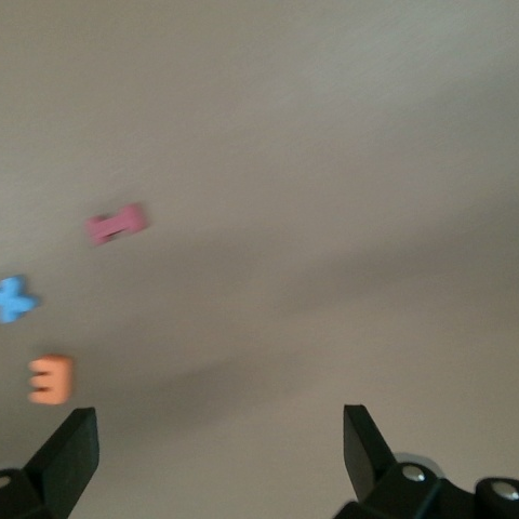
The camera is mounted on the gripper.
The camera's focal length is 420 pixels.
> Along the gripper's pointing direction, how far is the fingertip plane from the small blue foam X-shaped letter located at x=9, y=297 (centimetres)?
10.3
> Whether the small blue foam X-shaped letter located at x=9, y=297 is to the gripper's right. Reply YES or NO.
NO
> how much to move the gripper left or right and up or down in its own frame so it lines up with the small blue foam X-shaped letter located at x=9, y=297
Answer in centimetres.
13.9 to the left, 2.5 up
